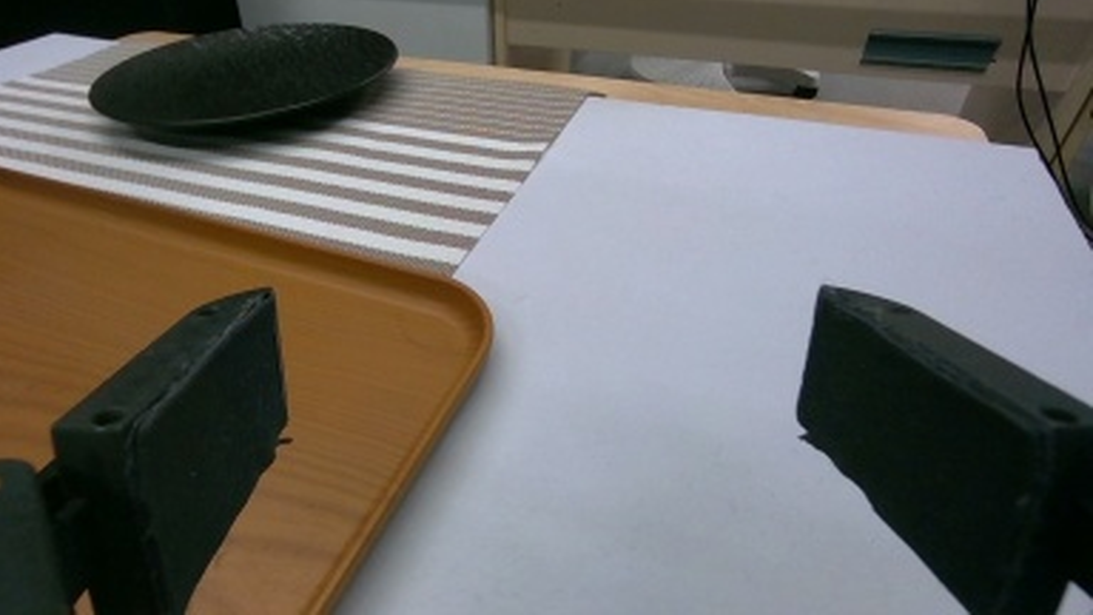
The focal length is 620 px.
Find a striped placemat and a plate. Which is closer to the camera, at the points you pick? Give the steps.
Striped placemat: pixel (385, 180), depth ≈ 33.5 cm
Plate: pixel (231, 78), depth ≈ 45.8 cm
Depths: 33.5 < 45.8
Closer: striped placemat
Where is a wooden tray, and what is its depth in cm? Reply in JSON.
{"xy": [46, 271], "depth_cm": 27.2}
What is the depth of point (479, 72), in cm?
53.5
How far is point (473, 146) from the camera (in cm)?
36.6
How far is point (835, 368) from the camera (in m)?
0.09
